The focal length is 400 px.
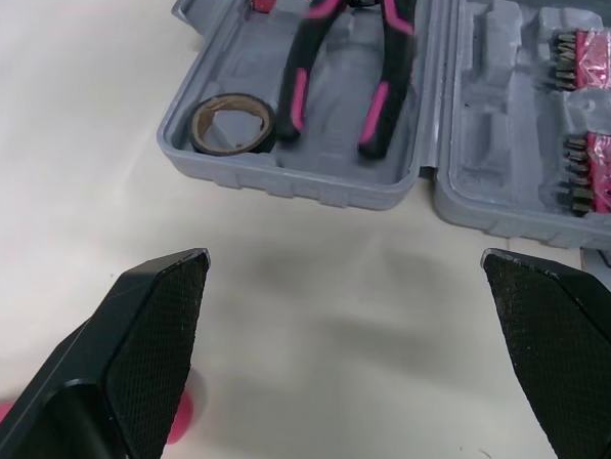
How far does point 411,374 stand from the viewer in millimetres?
150

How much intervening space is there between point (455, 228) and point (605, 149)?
81 mm

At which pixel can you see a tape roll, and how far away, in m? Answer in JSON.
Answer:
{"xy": [233, 124], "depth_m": 0.202}

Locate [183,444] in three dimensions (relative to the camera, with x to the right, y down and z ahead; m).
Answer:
(-0.042, 0.075, 0.139)

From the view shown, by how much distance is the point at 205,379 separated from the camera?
0.491 feet

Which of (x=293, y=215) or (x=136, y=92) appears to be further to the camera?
(x=136, y=92)

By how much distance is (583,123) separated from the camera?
19.2 centimetres

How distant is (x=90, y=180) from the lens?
0.643 ft

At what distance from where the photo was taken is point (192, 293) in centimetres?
9.2

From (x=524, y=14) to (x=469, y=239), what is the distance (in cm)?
16.9

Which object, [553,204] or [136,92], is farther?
[136,92]

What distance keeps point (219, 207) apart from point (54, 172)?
0.289 feet

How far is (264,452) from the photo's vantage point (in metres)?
0.14

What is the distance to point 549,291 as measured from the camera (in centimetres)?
7.5

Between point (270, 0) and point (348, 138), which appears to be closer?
point (348, 138)

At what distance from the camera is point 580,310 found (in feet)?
0.22

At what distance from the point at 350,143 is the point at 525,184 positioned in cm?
8.4

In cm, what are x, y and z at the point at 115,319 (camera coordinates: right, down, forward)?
(-3.1, 1.4, 6.5)
